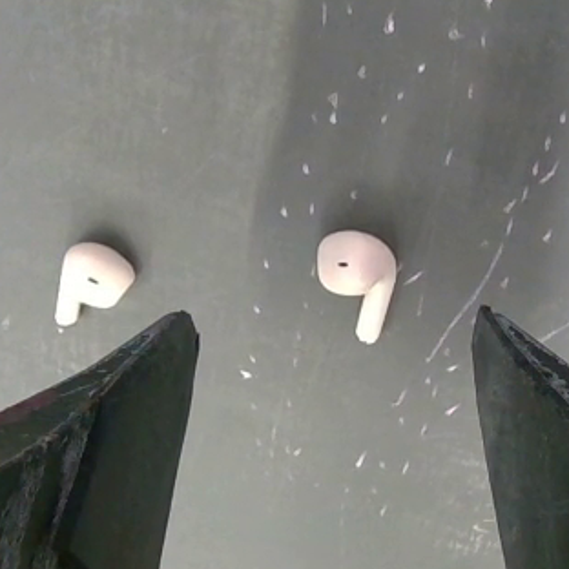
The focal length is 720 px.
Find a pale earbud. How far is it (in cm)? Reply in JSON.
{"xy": [354, 261], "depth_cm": 16.3}
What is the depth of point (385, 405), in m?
0.194
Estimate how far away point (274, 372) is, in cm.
19.6
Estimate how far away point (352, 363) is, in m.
0.190
